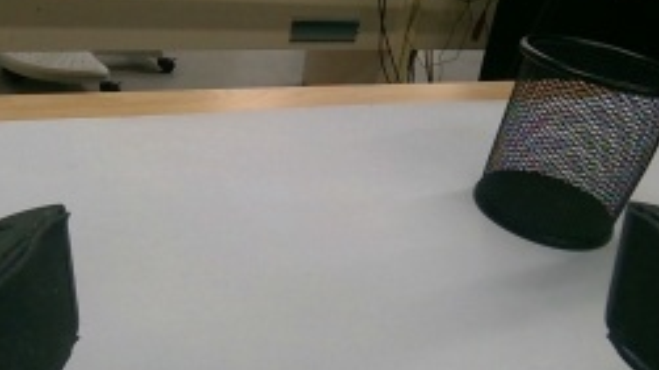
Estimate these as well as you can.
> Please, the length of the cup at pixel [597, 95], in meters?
About 0.12 m
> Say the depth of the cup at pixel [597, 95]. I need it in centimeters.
About 28 cm
